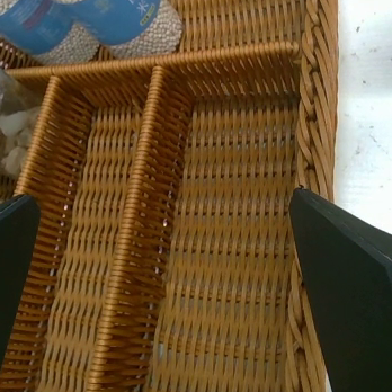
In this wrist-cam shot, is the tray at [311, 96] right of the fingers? Yes.
